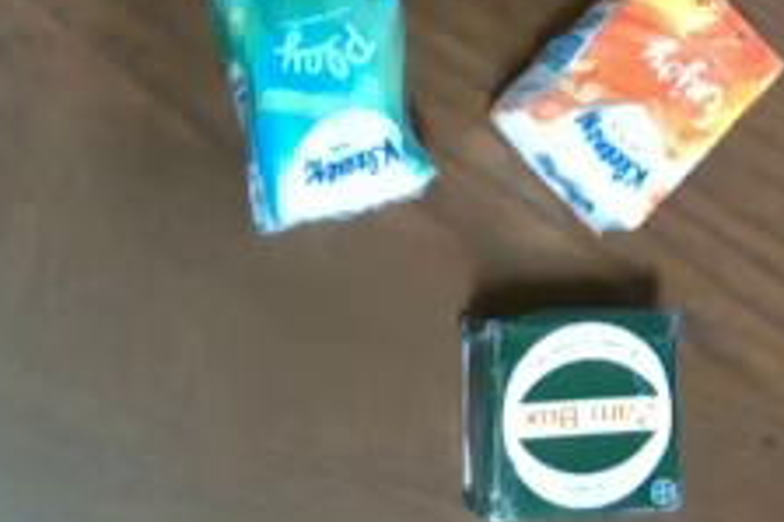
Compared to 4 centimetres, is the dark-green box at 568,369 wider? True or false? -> True
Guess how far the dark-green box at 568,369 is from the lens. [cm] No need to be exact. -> 34 centimetres
